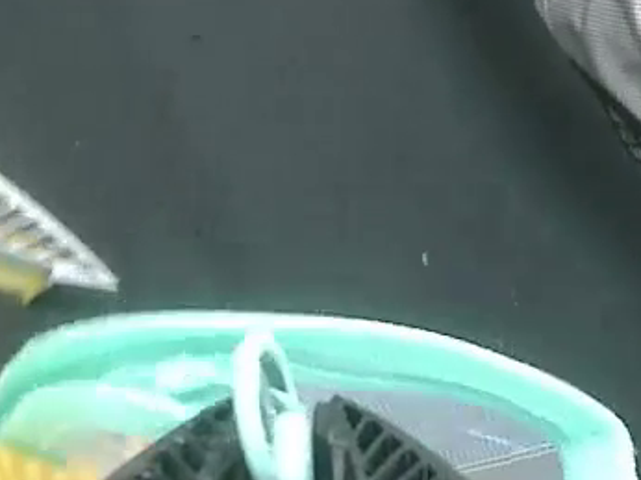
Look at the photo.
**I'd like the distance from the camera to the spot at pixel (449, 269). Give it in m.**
0.447 m.

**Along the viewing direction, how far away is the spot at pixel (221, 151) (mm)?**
433 mm.

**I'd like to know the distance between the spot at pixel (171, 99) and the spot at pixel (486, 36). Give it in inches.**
8.7 in.

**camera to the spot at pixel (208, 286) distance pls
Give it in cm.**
39.4 cm.

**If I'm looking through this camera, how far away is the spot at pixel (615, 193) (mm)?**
522 mm.

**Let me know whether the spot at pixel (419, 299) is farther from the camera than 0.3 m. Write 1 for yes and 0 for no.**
1

